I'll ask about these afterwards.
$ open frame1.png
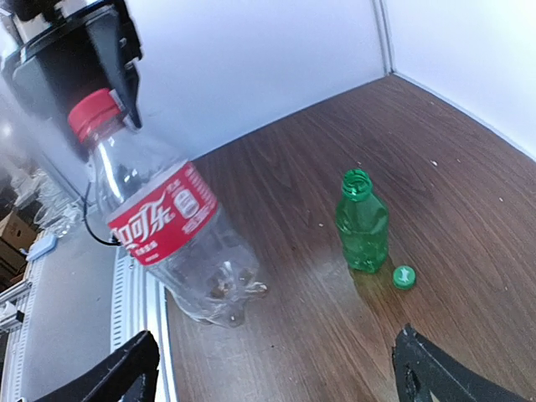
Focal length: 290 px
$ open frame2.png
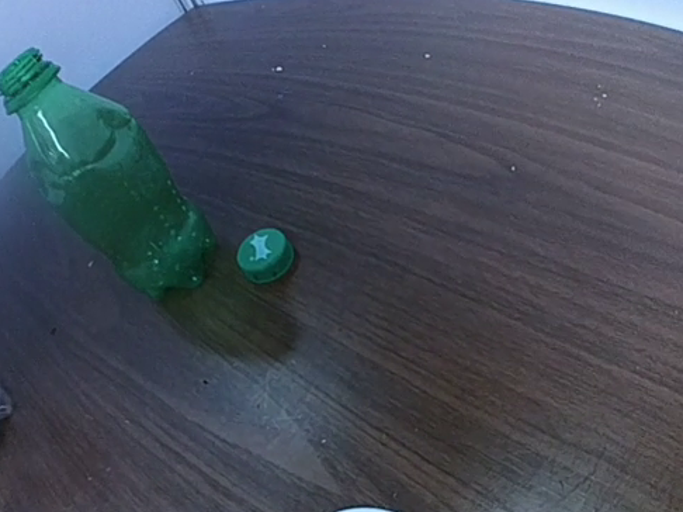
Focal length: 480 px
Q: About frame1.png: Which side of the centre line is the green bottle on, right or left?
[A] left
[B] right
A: B
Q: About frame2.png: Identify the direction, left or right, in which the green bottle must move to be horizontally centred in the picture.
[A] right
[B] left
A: A
